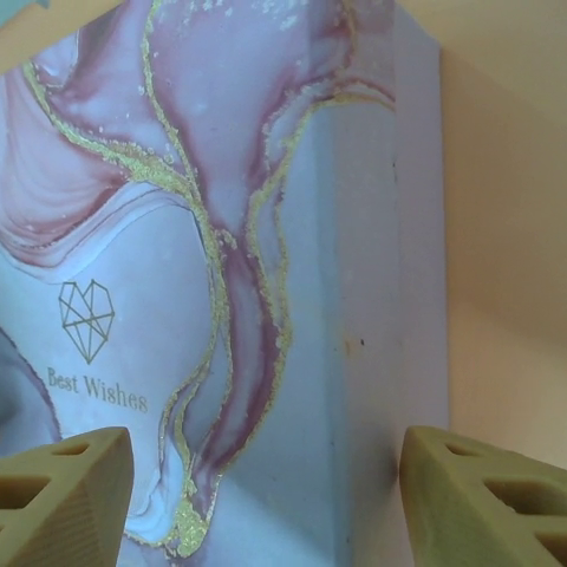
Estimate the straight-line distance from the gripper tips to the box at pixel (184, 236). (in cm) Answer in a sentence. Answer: The distance from the fingertips to the box at pixel (184, 236) is 4.6 cm.
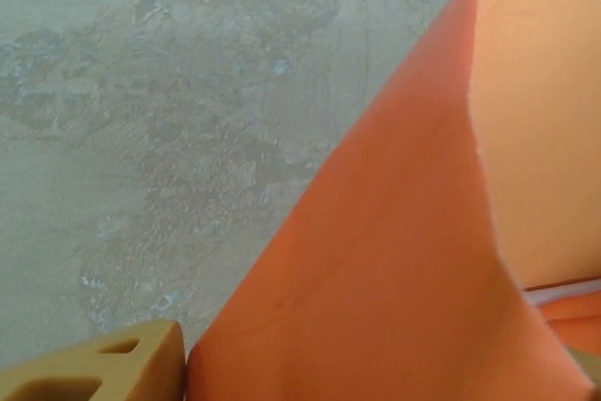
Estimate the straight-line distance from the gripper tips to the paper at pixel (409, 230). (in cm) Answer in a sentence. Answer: The distance from the fingertips to the paper at pixel (409, 230) is 4.1 cm.
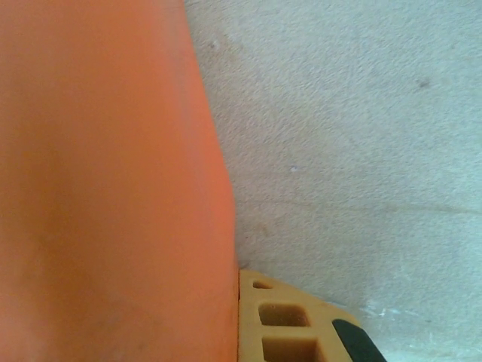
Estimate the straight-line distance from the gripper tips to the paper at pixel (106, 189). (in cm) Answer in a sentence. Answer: The distance from the fingertips to the paper at pixel (106, 189) is 5.0 cm.
